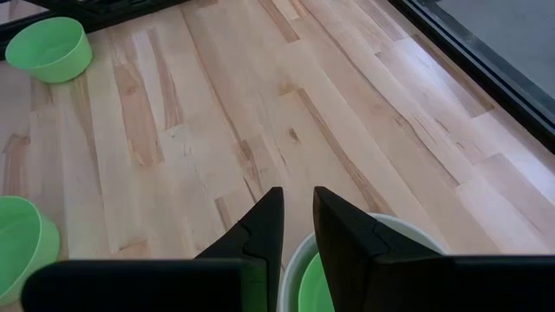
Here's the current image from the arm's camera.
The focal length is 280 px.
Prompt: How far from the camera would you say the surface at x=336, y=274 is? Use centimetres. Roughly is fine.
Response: ~8 cm.

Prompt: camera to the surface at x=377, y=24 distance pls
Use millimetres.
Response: ~479 mm.

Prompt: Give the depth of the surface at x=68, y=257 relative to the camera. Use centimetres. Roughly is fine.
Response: ~33 cm.

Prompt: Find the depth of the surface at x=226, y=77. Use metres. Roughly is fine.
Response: ~0.44 m.

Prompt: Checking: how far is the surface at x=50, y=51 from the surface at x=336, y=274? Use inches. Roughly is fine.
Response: ~24 in.

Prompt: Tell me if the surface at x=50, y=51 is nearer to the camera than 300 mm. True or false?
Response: False.

